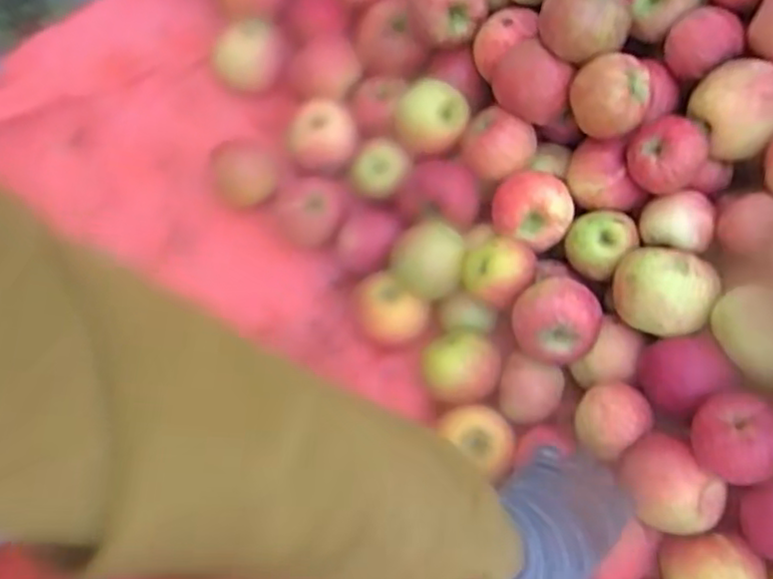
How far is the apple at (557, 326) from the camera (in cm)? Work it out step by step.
Opposite edges: (511, 319), (602, 319)
True span: about 8.0 cm
Span in the image = 602 - 511 = 91 px
Focal length: about 670 px
Distance = focal length * true span / span in the image = 670 * 8.0 / 91 = 58.9 cm
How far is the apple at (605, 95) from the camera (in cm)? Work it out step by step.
Opposite edges: (610, 52), (610, 138)
True span: about 7.6 cm
Span in the image = 138 - 52 = 86 px
Distance = focal length * true span / span in the image = 670 * 7.6 / 86 = 59.2 cm
